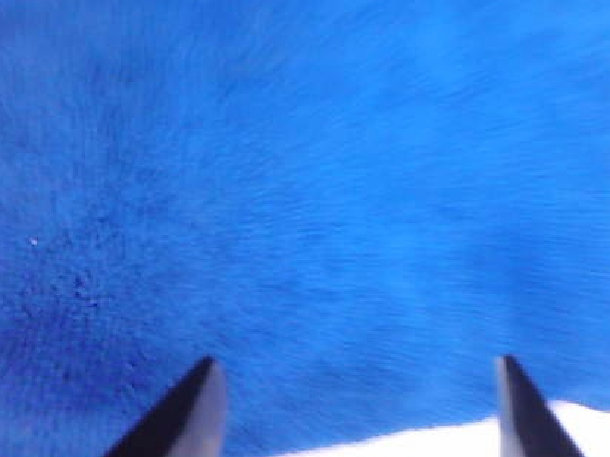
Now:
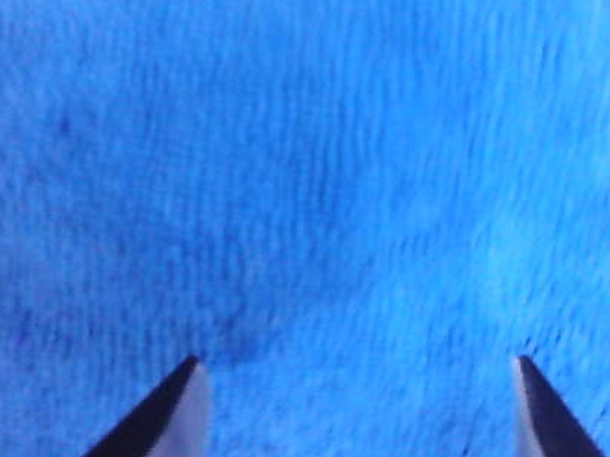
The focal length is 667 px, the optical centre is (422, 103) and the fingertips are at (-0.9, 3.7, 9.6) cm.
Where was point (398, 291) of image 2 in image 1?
[356, 49]
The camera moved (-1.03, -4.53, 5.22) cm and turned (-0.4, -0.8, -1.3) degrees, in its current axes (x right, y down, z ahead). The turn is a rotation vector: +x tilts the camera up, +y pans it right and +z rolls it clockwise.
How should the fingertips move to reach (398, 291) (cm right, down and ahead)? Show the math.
Same point in image 1: (356, 49)
Lens distortion: small
Without the rotation = (356, 49) rotated by (0.4, 0.8, 1.3) degrees = (367, 43)
Parallax in y = 43 - 291 = -248 px
Pixels from centre = 43 - 103 = -60 px
Depth = (focal length × move down - pixels from centre × move ahead) / parallax = (667 × (-4.53) - (-60) × 5.22) / (-248) = (-3021.51 - (-313.2)) / (-248) = -2708.31 / (-248) = 10.9 cm
Right of the camera = (x - centre x) × depth / focal length = (398 - 422) × 10.9 / 667 = -0.4 cm
Down from the camera = (y - centre y) × depth / focal length = (291 - 103) × 10.9 / 667 = 3.1 cm
From the fingertips = (right, down, depth) - fingertips = (-0.4, 3.1, 10.9) - (-0.9, 3.7, 9.6) = (0.5, -0.6, 1.3) cm
Would the fingertips close on that exact spot? maybe
